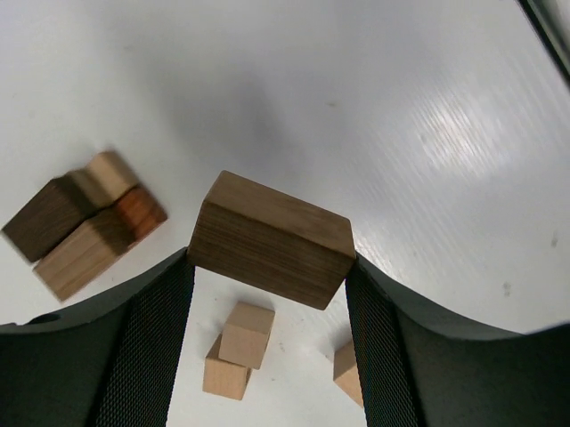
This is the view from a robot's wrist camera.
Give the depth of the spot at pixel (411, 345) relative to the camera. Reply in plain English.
The depth is 71 millimeters.
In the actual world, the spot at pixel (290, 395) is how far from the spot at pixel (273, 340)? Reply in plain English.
Just about 51 millimeters.
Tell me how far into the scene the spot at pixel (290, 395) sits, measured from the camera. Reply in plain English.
Depth: 273 millimeters.
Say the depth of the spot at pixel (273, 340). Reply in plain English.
About 262 millimeters.
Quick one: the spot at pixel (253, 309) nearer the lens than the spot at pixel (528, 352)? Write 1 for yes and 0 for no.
0
